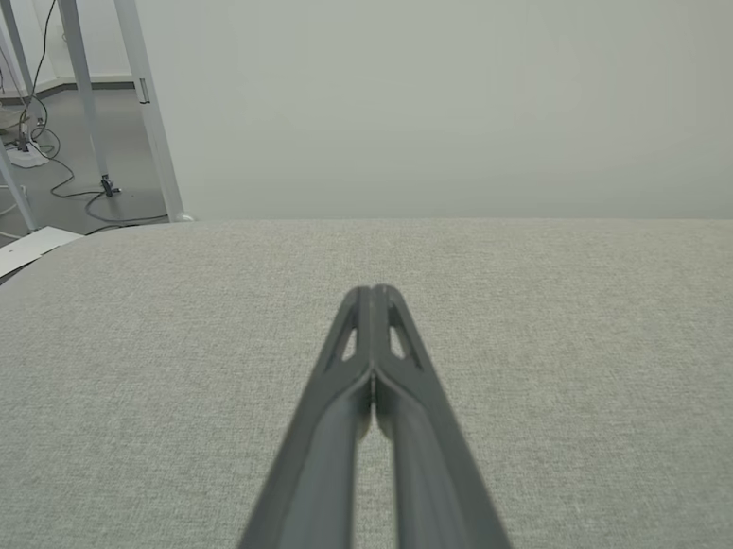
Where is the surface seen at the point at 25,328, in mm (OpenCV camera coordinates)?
(-237, 38, 309)

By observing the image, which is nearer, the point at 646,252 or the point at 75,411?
the point at 75,411

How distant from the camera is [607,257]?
36.8cm

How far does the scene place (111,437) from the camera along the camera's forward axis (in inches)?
9.01

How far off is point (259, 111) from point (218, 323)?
0.399 m

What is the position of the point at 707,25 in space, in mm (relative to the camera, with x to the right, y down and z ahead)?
(396, -289, 525)

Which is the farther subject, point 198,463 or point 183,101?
point 183,101

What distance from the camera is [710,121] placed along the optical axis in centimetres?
58.2

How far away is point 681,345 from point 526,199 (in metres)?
0.408

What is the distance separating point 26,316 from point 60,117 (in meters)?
2.224

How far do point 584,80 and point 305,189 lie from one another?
1.278ft

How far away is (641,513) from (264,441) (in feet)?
0.561

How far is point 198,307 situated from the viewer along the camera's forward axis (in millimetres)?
315

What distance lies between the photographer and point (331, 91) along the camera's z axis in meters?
0.588

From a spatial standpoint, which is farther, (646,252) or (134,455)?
(646,252)

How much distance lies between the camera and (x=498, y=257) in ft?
1.213

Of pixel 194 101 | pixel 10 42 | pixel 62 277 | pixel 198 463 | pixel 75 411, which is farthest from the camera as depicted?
pixel 10 42

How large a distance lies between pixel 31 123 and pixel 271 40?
1.601 metres

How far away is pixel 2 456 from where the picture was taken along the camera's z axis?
0.221 meters

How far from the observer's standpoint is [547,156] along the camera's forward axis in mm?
619

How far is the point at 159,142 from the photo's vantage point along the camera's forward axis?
64.0cm

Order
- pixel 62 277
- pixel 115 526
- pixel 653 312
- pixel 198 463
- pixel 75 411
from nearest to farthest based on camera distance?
pixel 115 526 < pixel 198 463 < pixel 75 411 < pixel 653 312 < pixel 62 277

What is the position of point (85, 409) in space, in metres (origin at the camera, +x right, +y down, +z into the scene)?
(-0.153, 0.074, 0.244)
